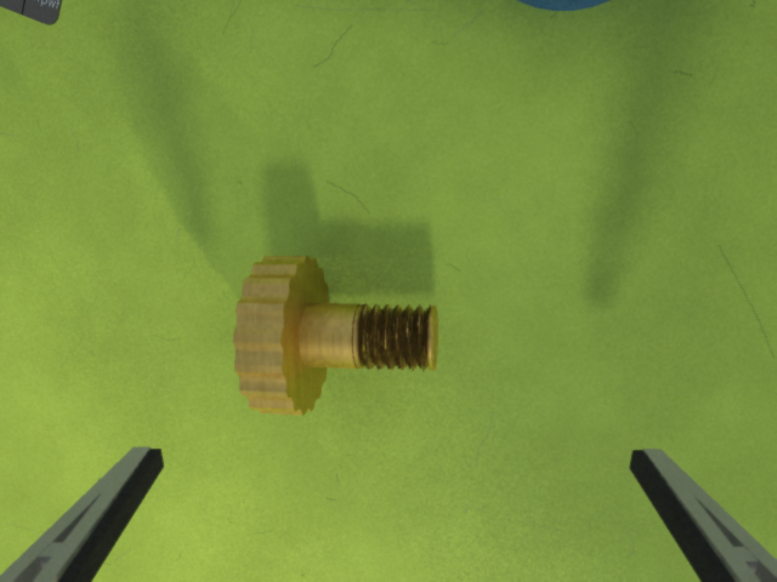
### How far to the side of the end effector does the bolt at <317, 335> lie?
left: 0.018 m

### How far does the surface at <200, 418> sit from the gripper fingertips?
0.079 m

### Relative to the gripper, how far over to the left or right is the surface at <427, 142>?
right: 0.008 m

### What about the surface at <11, 524>, within 0.1 m of the jaw tips?
no

### By how much should the gripper move forward to bring its tips level with the bolt at <317, 335>?
0.020 m

### With 0.063 m more along my pointing direction, would I still be short of the surface at <427, 142>?
no

